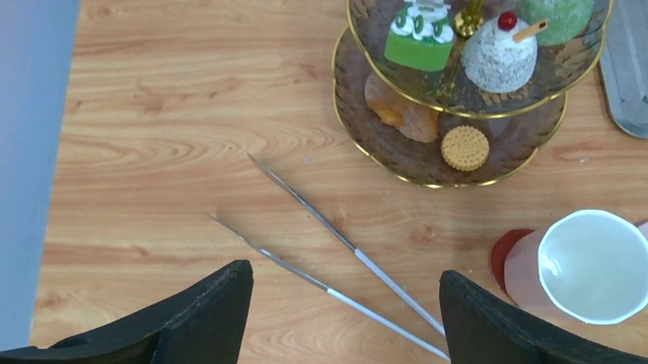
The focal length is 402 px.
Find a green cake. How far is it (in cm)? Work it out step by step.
Pixel: (418, 37)
Endpoints: (392, 24), (453, 42)
Apparent size = √((453 − 392)² + (42 − 24)²) = 64 px
True size ≈ 4.6 cm
Distance = focal length × true size / apparent size = 402 × 4.6 / 64 = 28.9 cm
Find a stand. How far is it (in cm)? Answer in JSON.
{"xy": [513, 142], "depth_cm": 40.8}
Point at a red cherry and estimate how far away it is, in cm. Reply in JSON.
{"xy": [507, 20], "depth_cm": 28.7}
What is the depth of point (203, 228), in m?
0.424
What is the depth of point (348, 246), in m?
0.409
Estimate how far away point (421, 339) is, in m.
0.381
